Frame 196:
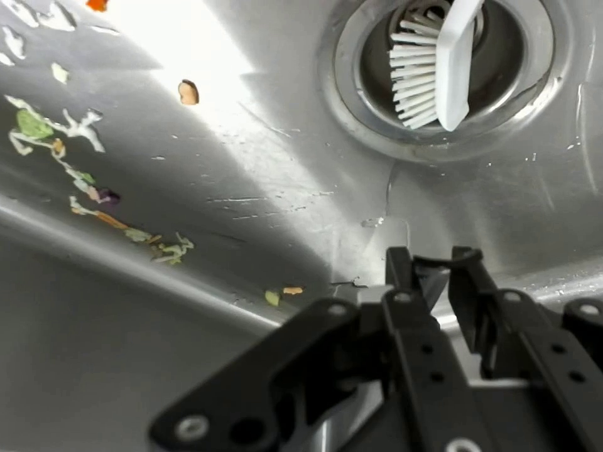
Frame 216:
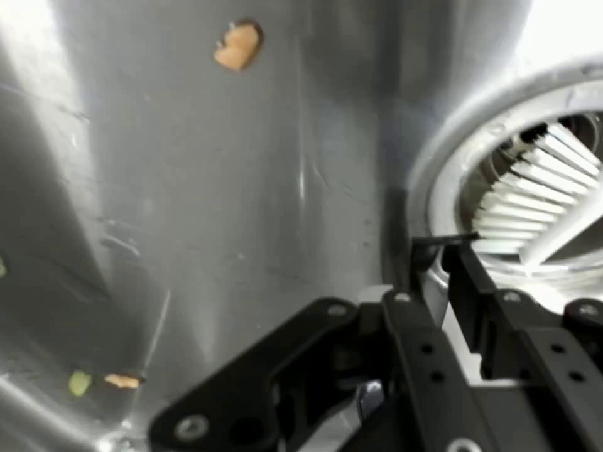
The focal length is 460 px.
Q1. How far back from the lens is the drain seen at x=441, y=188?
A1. Roughly 180 mm from the viewpoint.

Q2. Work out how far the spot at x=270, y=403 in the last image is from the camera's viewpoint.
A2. It's about 91 mm away.

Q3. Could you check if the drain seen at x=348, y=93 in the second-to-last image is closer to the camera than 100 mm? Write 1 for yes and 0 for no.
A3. 0

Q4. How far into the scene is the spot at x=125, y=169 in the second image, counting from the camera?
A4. About 187 mm from the camera.

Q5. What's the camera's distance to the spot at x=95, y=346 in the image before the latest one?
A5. 386 mm or so.

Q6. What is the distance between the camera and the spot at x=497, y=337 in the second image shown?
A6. 119 mm.

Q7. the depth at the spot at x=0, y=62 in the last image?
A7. The spot at x=0, y=62 in the last image sits about 159 mm away.

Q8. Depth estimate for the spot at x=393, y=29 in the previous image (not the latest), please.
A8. I'd say 223 mm.

